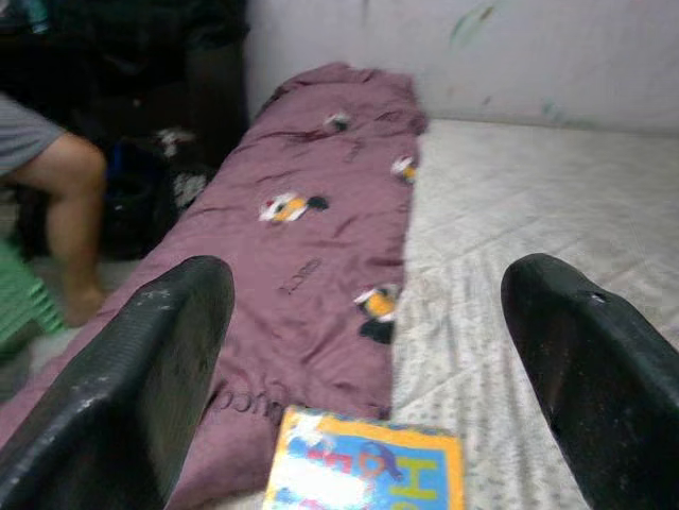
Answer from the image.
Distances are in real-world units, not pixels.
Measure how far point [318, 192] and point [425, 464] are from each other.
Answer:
582 mm.
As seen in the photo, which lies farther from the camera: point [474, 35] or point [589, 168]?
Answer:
Point [474, 35].
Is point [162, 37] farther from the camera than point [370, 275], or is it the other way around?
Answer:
Point [162, 37].
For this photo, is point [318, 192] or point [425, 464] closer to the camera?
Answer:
Point [425, 464].
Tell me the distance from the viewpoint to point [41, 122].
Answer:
879 mm.
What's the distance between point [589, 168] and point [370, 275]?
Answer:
730 mm.
